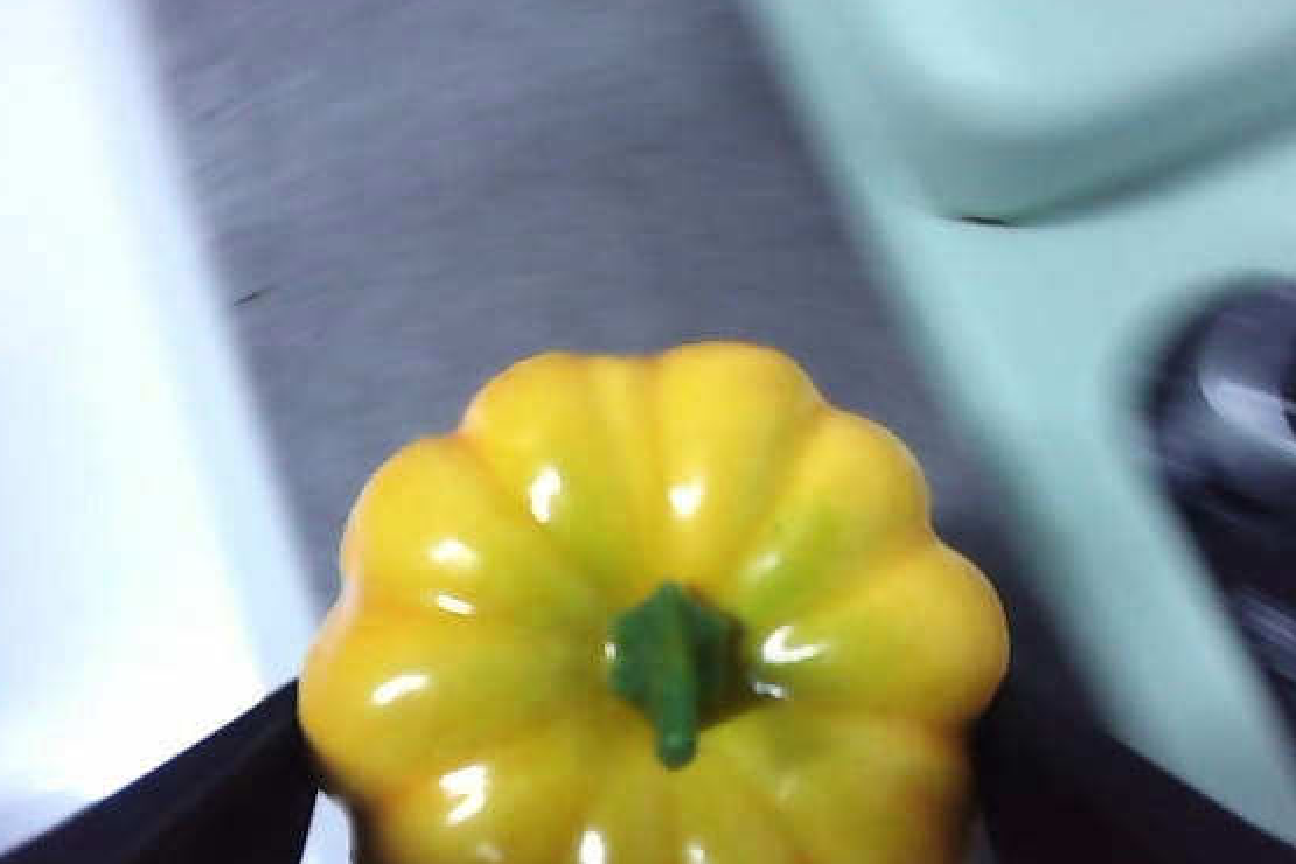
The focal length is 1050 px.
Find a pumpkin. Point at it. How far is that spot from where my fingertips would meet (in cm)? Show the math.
Where the fingertips would meet: at (652, 707), depth ~ 12.3 cm
Pumpkin: at (659, 680), depth ~ 9.9 cm
Ahead = object depth - fingertip depth = 9.9 - 12.3 = -2.4 cm
Right of the fingertips ~ 0.0 cm
Down from the fingertips ~ -0.8 cm
Straight-line distance = sqrt(ahead**2 + right**2 + down**2) = sqrt((-2.4)**2 + 0.0**2 + (-0.8)**2) = 2.5 cm
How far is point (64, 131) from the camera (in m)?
0.294
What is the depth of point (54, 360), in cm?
27.6
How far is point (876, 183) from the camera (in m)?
0.199
